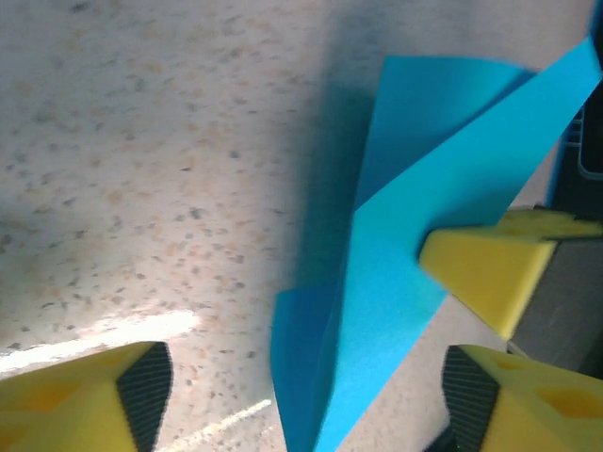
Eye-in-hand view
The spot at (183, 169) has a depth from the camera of 0.124 metres.
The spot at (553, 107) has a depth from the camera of 0.128 metres.
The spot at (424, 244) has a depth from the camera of 0.135 metres.
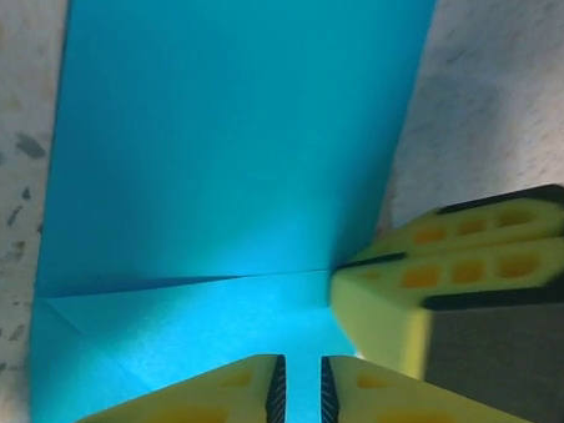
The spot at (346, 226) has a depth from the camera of 0.141 metres.
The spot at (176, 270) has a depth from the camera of 0.108 metres.
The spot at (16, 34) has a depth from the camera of 0.075 metres.
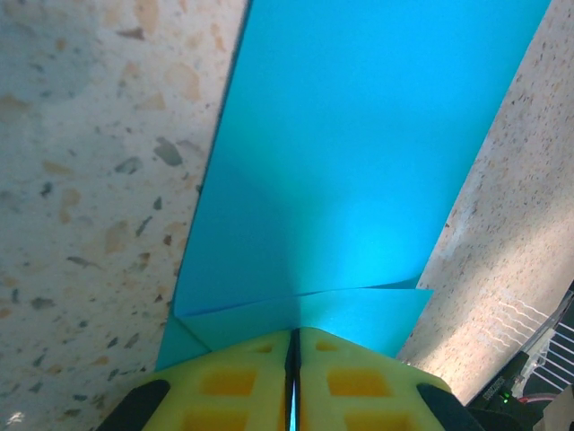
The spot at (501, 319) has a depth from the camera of 0.270 metres.
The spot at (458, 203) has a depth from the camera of 0.127 metres.
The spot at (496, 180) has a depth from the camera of 0.141 metres.
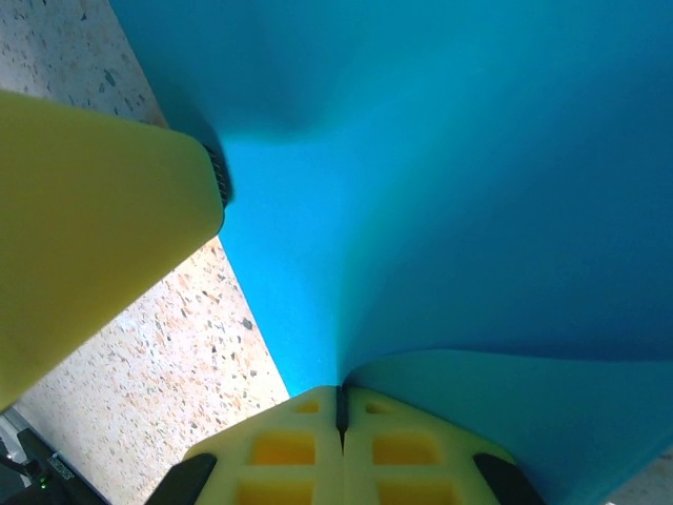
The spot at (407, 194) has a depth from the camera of 0.067 metres.
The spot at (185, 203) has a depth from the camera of 0.057 metres.
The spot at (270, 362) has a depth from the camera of 0.108 metres.
